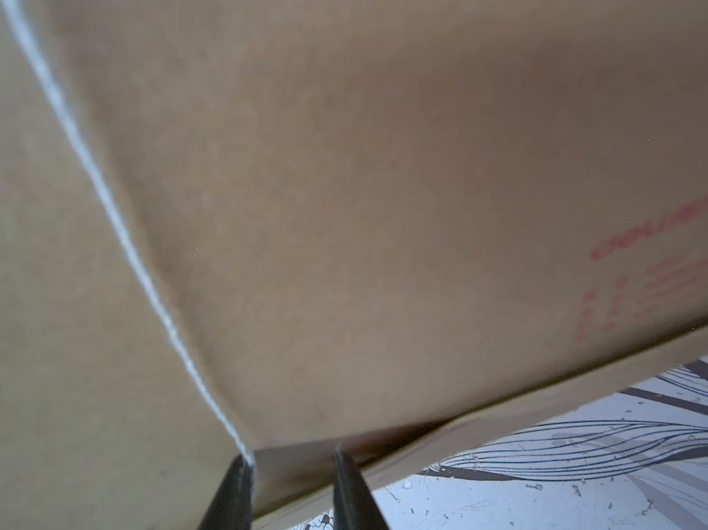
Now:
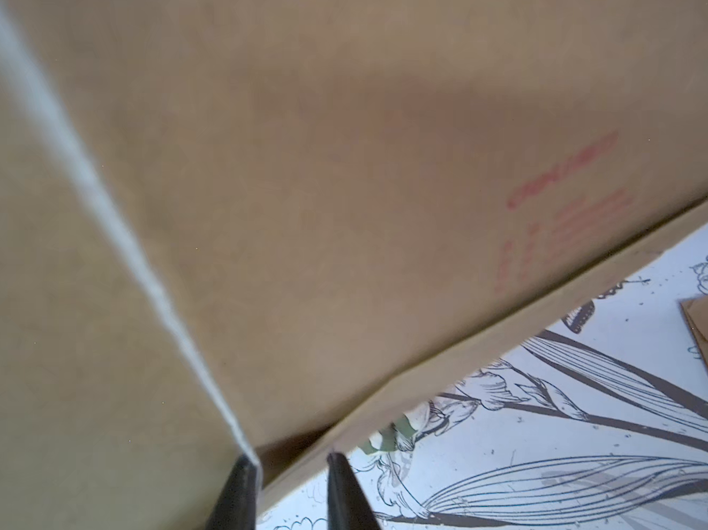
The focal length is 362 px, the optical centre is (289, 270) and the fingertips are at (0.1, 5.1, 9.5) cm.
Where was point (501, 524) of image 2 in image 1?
[509, 478]
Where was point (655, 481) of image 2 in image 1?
[664, 444]
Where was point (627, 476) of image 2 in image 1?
[637, 439]
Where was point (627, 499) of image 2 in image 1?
[635, 460]
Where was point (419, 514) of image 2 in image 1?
[431, 467]
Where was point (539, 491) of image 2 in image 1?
[547, 451]
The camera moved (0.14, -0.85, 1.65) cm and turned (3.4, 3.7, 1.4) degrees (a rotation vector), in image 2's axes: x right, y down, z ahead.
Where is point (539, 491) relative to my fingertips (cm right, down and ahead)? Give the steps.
In image 1: (547, 451)
Lens distortion: small
Corrected for the turn = (547, 451) rotated by (-3.4, -3.7, -1.4) degrees = (525, 464)
Disparity in y = 464 - 491 = -27 px
Pixels from centre = 464 - 270 = 194 px
Depth = (focal length · move down - pixels from centre · move ahead) / disparity = (362 · (-0.85) - 194 · 1.65) / (-27) = (-307.7 - 320.1) / (-27) = -627.8 / (-27) = 23.3 cm
Right of the camera ≈ 16.1 cm
Down from the camera ≈ 13.3 cm
Offset = (right, down, depth) - fingertips = (16.1, 13.3, 23.3) - (0.1, 5.1, 9.5) = (16.0, 8.2, 13.8) cm
Between the fingers? no
